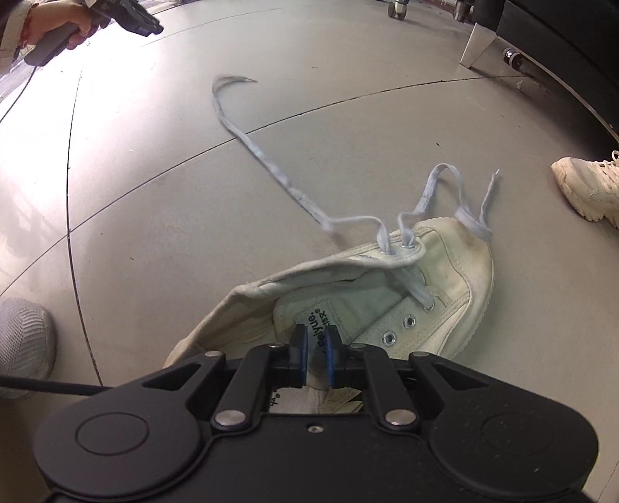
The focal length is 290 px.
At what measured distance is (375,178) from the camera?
0.258 m

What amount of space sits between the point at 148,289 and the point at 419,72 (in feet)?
1.695

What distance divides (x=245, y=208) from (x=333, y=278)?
120 mm

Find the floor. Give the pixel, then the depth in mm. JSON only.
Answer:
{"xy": [154, 194], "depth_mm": 243}

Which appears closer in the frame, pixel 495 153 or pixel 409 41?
pixel 495 153

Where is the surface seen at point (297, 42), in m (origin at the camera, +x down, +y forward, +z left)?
(-0.433, 0.435, 0.033)

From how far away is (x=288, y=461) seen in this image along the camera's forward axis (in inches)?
1.71

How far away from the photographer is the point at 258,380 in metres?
0.073

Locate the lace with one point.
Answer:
(267, 159)

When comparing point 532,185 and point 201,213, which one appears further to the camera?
point 532,185

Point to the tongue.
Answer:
[321, 321]

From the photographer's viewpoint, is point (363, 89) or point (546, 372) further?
point (363, 89)

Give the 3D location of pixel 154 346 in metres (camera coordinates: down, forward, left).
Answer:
(0.059, 0.179, 0.115)

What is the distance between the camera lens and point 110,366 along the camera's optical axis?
168 millimetres

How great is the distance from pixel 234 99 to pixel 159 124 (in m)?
0.104

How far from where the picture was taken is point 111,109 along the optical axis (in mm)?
334

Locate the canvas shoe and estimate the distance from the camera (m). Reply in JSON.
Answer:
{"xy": [390, 310], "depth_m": 0.157}

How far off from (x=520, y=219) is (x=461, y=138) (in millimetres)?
131

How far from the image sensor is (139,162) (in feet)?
0.872

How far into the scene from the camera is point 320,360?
0.460 feet

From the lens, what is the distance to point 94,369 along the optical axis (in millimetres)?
164
